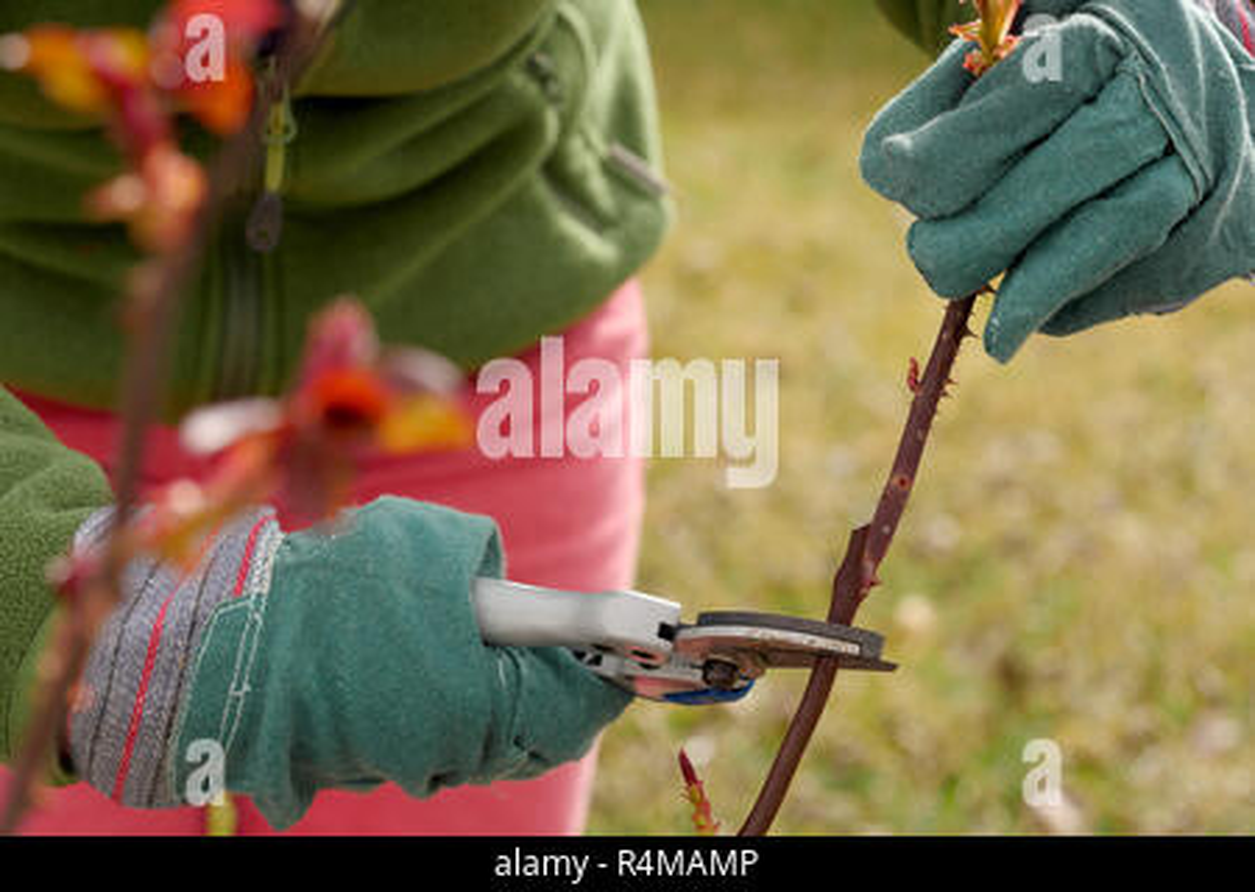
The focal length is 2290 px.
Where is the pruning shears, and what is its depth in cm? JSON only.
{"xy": [667, 639], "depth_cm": 77.7}
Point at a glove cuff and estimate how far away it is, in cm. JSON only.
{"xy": [157, 656], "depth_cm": 76.6}
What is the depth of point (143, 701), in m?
0.77
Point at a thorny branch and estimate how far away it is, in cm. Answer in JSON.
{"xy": [863, 558], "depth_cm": 74.2}
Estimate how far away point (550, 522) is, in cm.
112.9
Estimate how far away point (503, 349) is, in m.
1.06
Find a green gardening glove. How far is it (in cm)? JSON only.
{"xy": [322, 667], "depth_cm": 77.0}
